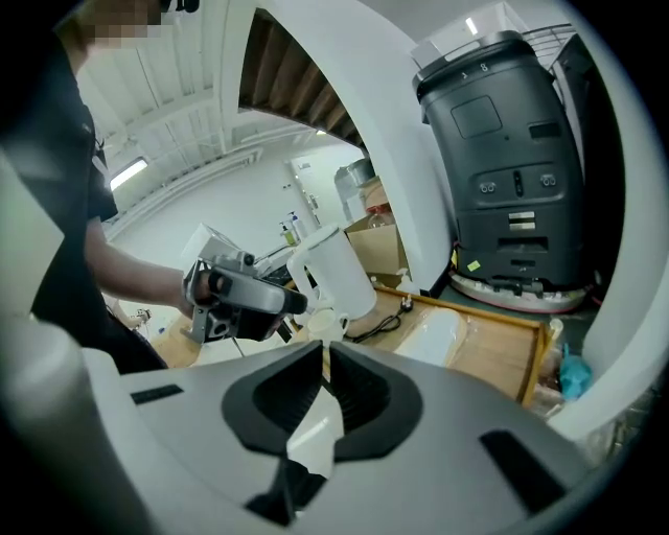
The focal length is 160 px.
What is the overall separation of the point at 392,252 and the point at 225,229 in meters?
3.031

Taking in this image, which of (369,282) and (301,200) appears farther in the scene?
(301,200)

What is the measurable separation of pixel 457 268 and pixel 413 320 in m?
0.606

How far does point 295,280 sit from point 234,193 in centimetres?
321.7

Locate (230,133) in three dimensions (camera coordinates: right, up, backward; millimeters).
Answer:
(-1363, 1904, -1631)

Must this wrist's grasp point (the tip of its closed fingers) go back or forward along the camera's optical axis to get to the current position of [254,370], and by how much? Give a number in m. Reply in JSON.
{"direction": "back", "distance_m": 0.043}

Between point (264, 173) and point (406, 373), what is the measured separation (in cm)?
364.9

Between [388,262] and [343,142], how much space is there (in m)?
3.987

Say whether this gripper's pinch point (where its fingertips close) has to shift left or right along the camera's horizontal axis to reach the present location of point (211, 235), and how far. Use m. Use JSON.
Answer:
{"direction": "left", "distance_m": 0.138}

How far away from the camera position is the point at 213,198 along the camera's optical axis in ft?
8.273

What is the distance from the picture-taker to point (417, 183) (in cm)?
62.7

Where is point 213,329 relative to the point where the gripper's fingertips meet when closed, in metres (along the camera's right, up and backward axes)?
(-0.134, -0.025, -0.059)

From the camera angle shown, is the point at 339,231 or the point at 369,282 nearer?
the point at 339,231

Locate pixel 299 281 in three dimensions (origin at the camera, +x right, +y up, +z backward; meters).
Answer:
(-0.065, -0.035, -0.374)

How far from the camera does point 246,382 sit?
0.175ft

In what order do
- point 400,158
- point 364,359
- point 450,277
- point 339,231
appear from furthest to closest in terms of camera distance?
1. point 450,277
2. point 400,158
3. point 339,231
4. point 364,359

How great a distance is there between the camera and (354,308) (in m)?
0.439

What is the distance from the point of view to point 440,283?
788mm

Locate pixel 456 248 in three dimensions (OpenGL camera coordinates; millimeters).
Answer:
(657, 97, -669)

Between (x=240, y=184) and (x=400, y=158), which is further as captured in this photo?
(x=240, y=184)

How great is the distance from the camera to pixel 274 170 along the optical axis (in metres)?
2.915

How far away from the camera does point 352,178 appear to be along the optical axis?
171.2 cm

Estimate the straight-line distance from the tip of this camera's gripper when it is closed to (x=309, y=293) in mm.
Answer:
282

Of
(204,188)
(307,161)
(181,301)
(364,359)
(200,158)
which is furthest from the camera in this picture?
(307,161)

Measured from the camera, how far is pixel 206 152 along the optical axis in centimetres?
196.8

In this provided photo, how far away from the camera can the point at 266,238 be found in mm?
2994

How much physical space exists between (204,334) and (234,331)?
0.130ft
